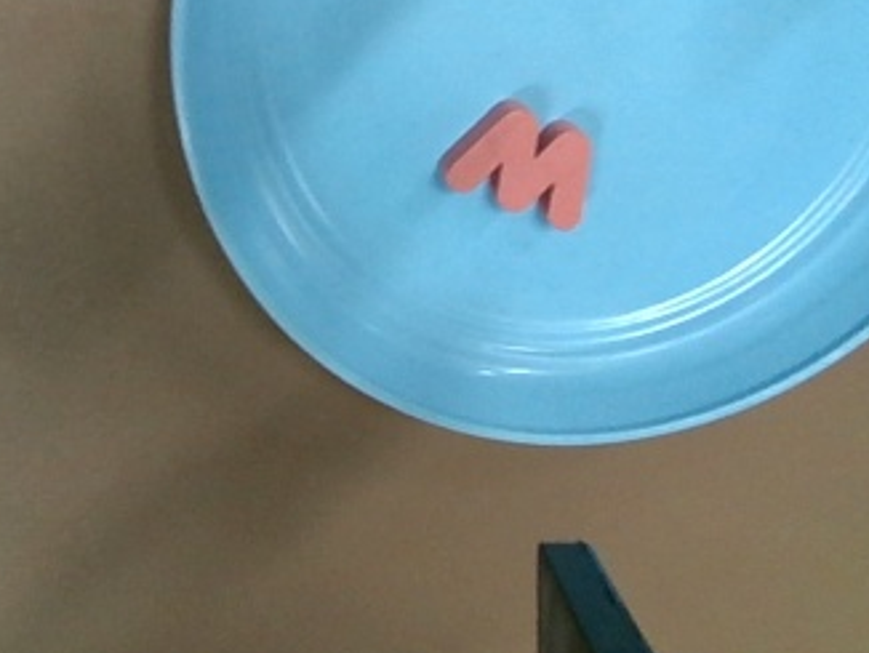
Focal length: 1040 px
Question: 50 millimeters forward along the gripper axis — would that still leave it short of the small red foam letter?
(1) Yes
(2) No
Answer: 1

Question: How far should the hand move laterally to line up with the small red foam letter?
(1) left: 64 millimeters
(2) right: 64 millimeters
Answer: 2

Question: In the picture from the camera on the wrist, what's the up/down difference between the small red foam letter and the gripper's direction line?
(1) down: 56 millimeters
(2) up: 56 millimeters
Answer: 2

